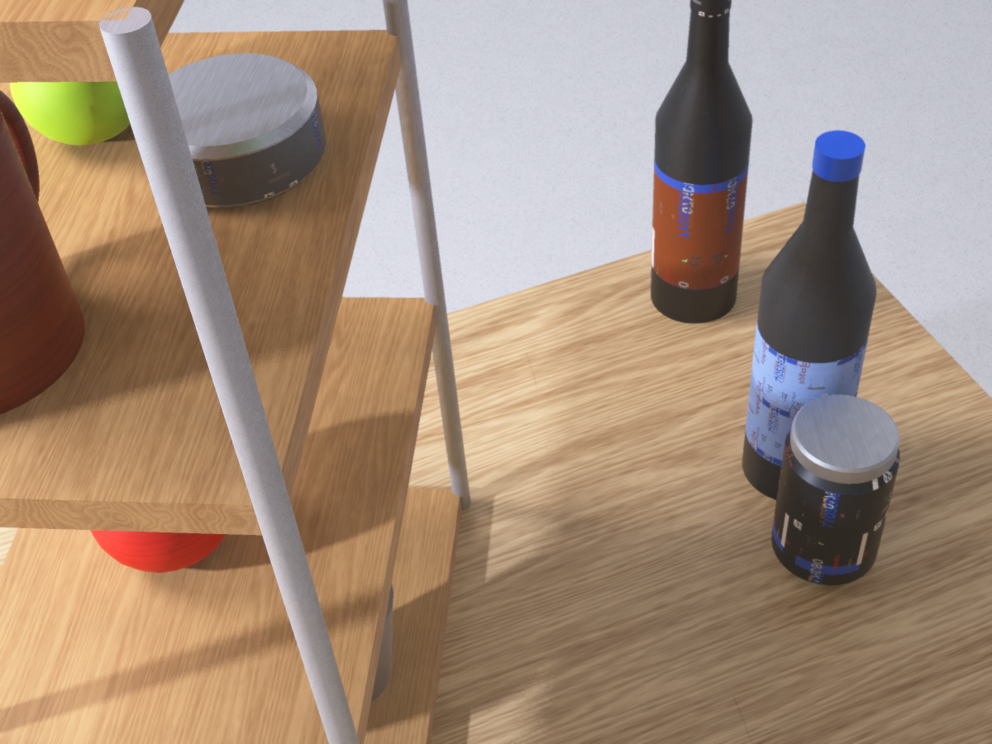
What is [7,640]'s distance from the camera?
0.665 meters

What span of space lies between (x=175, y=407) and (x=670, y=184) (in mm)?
603

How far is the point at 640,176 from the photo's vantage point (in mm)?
2397

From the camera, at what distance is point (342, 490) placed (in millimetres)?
722

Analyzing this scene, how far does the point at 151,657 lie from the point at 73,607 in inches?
2.30

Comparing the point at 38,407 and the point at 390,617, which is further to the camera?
the point at 390,617

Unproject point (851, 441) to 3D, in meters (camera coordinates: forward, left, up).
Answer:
(0.835, -0.233, -0.046)

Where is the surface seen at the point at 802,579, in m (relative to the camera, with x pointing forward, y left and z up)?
(0.908, -0.219, -0.148)

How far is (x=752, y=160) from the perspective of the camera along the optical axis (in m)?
2.409

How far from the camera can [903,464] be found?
3.226ft

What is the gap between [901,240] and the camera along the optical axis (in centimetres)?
222.0

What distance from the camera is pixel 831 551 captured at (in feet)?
2.871

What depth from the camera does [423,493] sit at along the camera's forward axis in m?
0.971

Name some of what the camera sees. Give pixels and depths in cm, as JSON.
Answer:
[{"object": "jar", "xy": [835, 488], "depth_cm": 83.2}, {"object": "bottle", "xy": [810, 311], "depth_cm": 83.0}]

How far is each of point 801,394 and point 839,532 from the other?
97mm

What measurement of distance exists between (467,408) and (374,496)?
343 millimetres

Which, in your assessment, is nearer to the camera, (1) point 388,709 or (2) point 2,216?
(2) point 2,216

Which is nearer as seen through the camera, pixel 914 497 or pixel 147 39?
pixel 147 39
